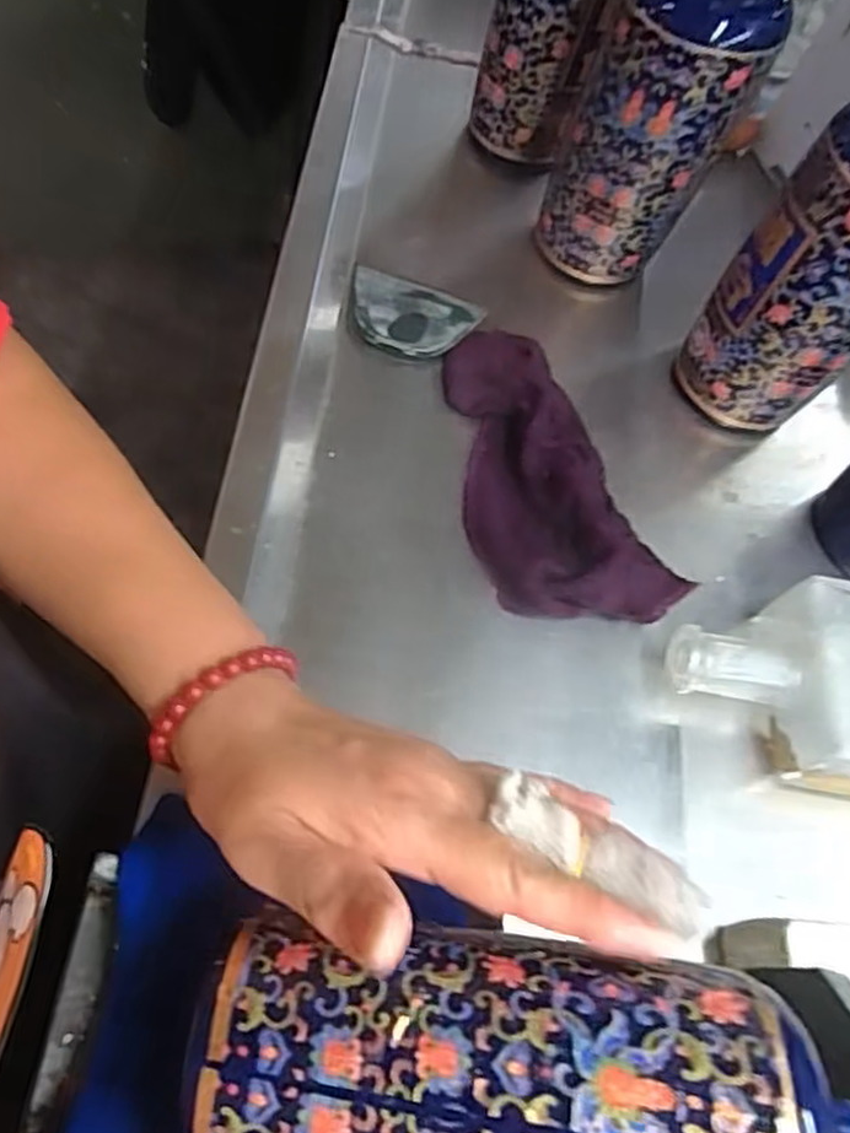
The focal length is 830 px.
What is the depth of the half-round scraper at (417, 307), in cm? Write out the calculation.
Endpoints: (352, 277), (482, 323)
Real span ≈ 8.2 cm
Span in the image = √((482 − 352)² + (323 − 277)²) = 138 px
Distance from the camera = focal length × real span ÷ span in the image = 830 × 8.2 ÷ 138 = 49.3 cm
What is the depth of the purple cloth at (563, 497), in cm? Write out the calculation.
Endpoints: (468, 335), (652, 623)
Real span ≈ 18.5 cm
Span in the image = √((652 − 468)² + (623 − 335)²) = 342 px
Distance from the camera = focal length × real span ÷ span in the image = 830 × 18.5 ÷ 342 = 44.9 cm
